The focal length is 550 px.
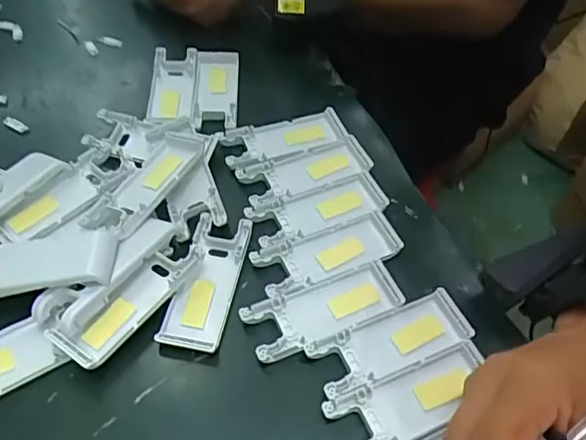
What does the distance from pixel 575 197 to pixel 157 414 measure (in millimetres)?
1202

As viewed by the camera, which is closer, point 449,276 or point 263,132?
point 449,276

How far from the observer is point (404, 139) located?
986 millimetres

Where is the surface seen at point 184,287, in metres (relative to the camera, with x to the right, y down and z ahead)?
(-0.075, 0.047, 0.382)

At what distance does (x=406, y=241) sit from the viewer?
40.6 cm

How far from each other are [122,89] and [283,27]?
166 mm

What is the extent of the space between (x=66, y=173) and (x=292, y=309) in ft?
0.65

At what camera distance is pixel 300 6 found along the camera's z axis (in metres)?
0.50

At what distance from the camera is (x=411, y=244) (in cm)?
40.7

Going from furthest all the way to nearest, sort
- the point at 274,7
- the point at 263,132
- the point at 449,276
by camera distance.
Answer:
1. the point at 274,7
2. the point at 263,132
3. the point at 449,276

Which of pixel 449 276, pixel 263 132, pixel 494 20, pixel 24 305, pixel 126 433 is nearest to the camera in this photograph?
pixel 126 433

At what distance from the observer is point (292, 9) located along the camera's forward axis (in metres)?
0.51

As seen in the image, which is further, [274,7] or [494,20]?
[494,20]

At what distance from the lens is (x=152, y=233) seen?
384mm

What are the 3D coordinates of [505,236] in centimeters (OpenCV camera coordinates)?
(53.1, 4.2, 138.0)

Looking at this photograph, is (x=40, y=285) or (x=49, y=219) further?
(x=49, y=219)

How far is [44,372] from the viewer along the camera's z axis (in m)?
0.34

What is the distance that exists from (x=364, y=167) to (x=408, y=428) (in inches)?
7.94

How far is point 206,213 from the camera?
40.7 centimetres

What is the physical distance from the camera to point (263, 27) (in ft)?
1.83

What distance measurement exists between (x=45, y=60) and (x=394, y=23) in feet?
1.21

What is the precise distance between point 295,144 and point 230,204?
3.45 inches

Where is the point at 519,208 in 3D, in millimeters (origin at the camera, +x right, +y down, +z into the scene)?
(570, -30, 1398)
